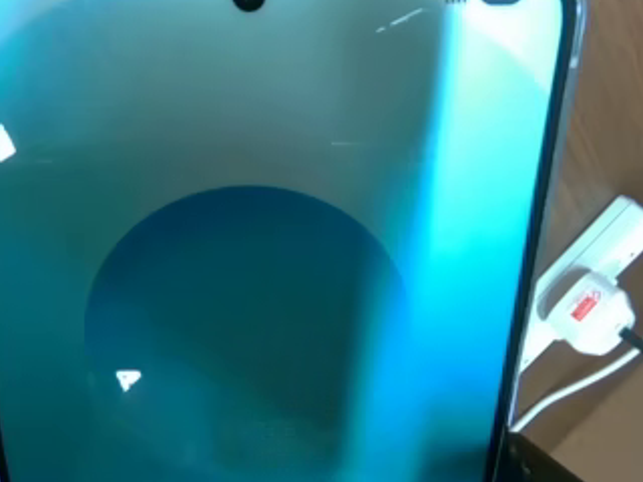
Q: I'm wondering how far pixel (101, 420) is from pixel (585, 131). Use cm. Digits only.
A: 37.3
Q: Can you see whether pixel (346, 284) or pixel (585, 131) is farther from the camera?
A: pixel (585, 131)
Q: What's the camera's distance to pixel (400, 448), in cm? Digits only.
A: 8.9
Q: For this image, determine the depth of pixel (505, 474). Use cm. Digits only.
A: 9.1
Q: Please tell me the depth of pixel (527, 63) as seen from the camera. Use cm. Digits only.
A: 7.3
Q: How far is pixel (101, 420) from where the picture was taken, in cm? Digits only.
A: 8.2
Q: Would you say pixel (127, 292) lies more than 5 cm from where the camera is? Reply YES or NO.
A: YES
